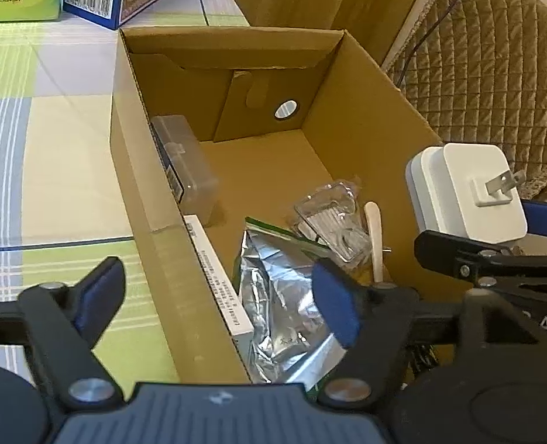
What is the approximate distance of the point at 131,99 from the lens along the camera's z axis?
0.838 feet

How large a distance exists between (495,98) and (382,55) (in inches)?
14.12

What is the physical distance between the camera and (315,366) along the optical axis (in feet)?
0.714

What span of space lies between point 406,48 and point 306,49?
532 millimetres

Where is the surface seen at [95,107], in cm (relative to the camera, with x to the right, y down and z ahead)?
(-17.5, -11.1, 39.6)

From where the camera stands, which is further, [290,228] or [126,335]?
[290,228]

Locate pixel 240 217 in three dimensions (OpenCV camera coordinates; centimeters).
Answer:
(-2.9, -0.4, 38.0)

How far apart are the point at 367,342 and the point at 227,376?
122 mm

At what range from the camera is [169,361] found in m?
0.289

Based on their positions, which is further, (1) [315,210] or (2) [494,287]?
(1) [315,210]

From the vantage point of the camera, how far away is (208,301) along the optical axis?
0.615 ft

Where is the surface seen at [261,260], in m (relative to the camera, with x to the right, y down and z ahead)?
(-0.008, 0.026, 0.295)

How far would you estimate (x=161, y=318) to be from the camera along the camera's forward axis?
0.291m

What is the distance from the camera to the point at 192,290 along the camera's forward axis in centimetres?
20.9

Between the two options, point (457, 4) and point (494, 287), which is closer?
point (494, 287)

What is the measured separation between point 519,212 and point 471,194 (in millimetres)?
40

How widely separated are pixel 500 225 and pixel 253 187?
0.244 meters

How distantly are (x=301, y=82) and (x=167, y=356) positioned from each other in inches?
10.78

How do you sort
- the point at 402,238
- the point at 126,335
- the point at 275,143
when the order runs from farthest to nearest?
the point at 275,143 → the point at 402,238 → the point at 126,335

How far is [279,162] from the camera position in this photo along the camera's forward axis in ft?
1.422

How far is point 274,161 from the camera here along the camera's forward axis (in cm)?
43.1

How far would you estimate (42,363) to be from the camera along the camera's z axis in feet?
0.218

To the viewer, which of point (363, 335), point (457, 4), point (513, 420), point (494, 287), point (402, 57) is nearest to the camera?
point (513, 420)
